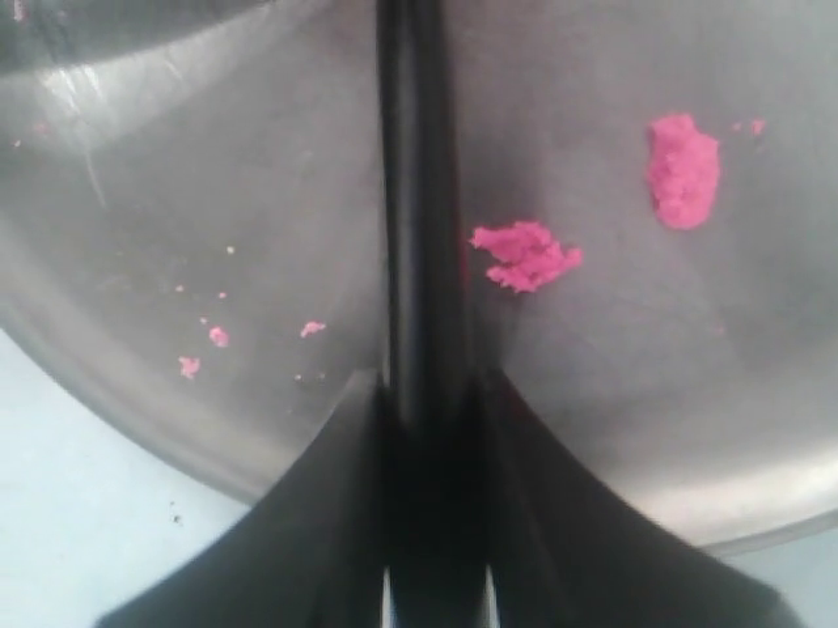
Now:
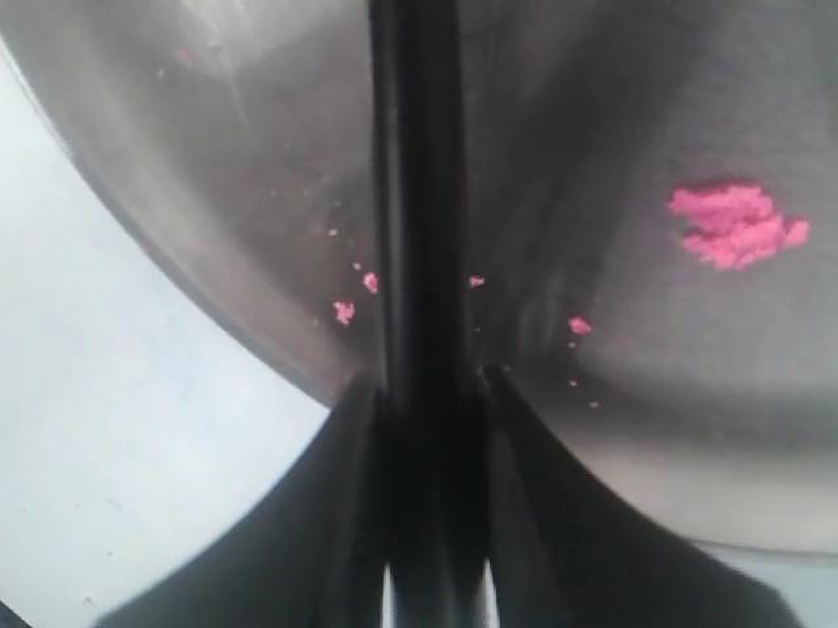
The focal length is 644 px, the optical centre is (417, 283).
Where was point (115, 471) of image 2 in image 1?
out of view
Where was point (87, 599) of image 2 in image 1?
out of view
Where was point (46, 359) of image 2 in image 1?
out of view
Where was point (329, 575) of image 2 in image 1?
on the gripper
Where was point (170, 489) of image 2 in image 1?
out of view
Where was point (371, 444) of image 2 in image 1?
on the gripper
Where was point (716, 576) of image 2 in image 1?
on the gripper
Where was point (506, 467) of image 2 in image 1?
on the gripper
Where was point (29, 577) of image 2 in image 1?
out of view
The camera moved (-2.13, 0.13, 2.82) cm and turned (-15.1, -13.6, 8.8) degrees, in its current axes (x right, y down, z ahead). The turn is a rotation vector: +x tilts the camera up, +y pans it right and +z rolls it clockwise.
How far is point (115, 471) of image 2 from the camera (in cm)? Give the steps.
Same point in image 1: out of view, so can't triangulate
Depth by eye ≈ 18.9 cm
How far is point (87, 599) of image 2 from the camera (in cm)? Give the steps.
Same point in image 1: out of view, so can't triangulate
Depth by eye ≈ 21.6 cm
